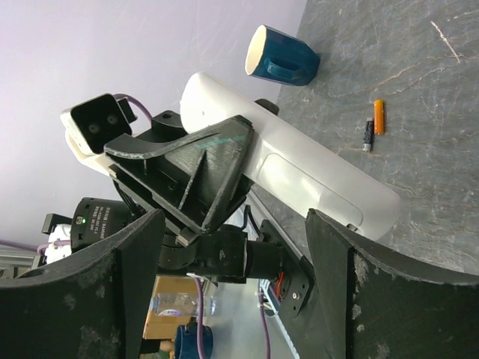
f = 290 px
Query: What's the fingertip-to-target distance if the target is the orange battery? Give it in centimeters. Reply in plain English.
Result: Measured at the fingertips, my distance to the orange battery is 29 centimeters.
